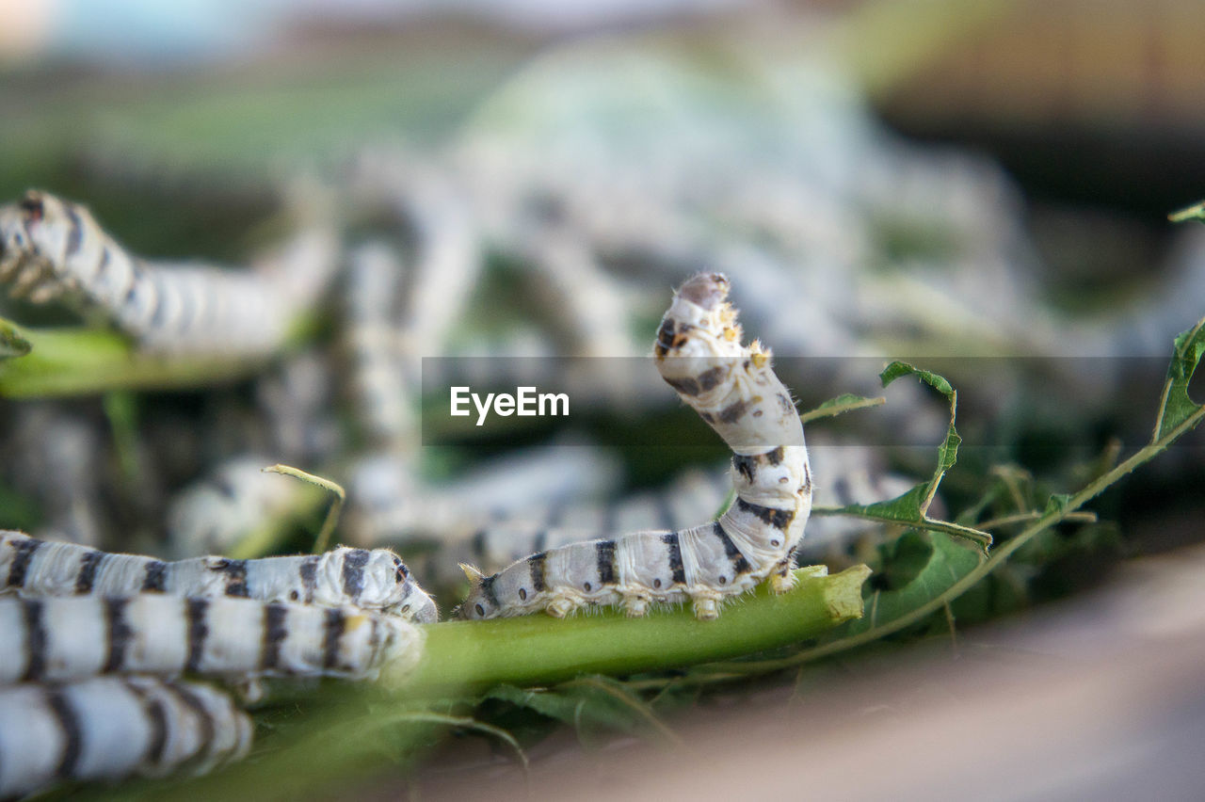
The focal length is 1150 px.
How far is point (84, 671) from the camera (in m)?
0.115
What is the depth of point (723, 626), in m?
0.132
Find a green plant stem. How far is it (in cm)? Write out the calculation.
Location: (631, 638)
Opposite edges: (407, 685), (861, 602)
Size in the image = √((861 - 407)² + (685 - 602)²) = 462 px
Real size ≈ 5.3 cm
Distance = focal length × real size / size in the image = 1150 × 5.3 / 462 = 13.2 cm
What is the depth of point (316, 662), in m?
0.123
